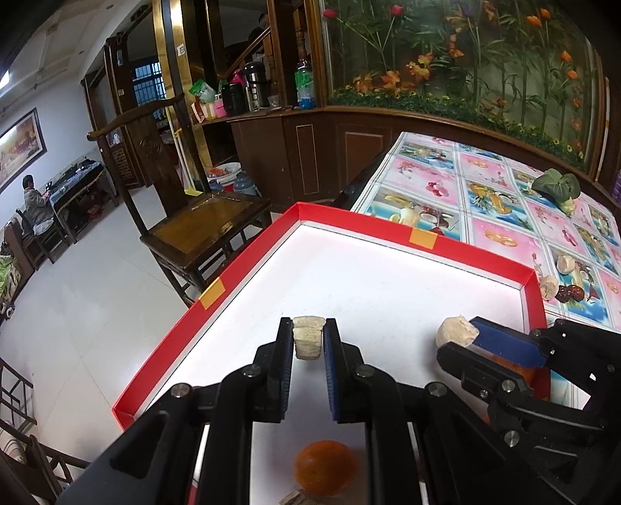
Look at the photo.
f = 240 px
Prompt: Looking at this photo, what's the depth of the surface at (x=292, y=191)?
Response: 1544mm

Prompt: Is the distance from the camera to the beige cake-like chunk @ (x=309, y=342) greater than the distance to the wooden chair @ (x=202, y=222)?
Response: nope

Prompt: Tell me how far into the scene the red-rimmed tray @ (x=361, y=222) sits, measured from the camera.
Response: 231mm

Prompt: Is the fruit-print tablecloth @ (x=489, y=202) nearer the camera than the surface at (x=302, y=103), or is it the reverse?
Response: the fruit-print tablecloth @ (x=489, y=202)

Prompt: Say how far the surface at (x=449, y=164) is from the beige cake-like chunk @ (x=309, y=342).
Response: 493mm

